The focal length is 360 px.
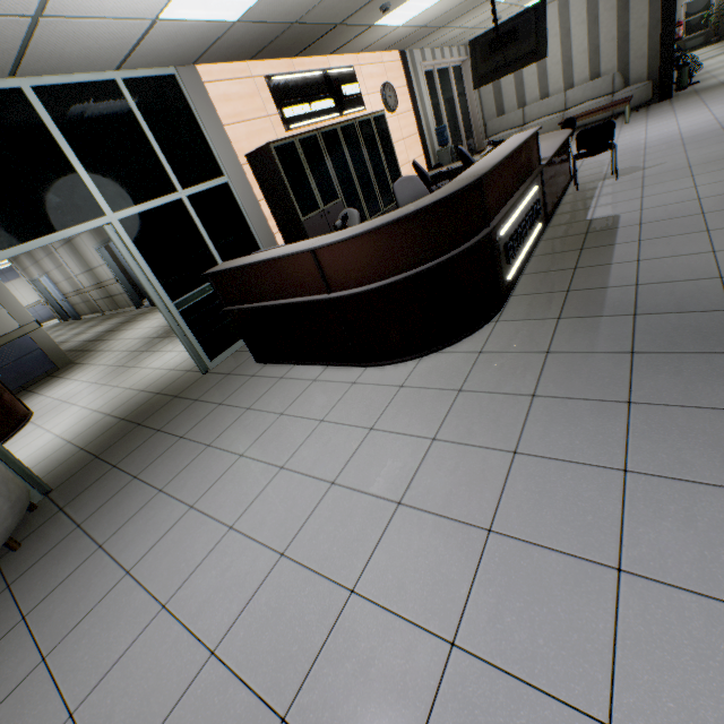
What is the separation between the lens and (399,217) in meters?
2.59

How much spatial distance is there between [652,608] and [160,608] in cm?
231

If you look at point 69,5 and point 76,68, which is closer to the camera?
point 69,5

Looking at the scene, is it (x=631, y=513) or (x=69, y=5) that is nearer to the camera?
(x=631, y=513)

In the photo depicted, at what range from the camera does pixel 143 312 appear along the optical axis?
36.2 feet

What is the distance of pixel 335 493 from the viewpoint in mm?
2244

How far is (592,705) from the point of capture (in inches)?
44.8

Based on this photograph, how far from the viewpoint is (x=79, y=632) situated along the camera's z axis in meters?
2.04

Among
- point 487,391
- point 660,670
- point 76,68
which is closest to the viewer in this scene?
point 660,670

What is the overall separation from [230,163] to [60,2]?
2395 millimetres

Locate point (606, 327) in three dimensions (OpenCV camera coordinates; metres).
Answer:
(1.81, -0.25, 2.67)

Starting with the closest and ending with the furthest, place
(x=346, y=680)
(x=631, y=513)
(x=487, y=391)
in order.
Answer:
(x=346, y=680) → (x=631, y=513) → (x=487, y=391)

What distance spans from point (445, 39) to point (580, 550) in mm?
11625

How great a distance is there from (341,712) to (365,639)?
0.24 metres

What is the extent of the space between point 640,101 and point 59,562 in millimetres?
14997

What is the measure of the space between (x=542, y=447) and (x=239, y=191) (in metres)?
5.02

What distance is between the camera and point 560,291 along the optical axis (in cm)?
335

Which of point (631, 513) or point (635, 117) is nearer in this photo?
point (631, 513)

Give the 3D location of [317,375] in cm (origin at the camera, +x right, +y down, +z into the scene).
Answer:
(-45, 13, 365)

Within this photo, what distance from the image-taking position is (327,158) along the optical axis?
5.74 m

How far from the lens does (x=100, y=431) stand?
4398 mm

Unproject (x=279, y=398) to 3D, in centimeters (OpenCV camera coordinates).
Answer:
(-79, 36, 351)

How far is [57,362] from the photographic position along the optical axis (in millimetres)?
8242
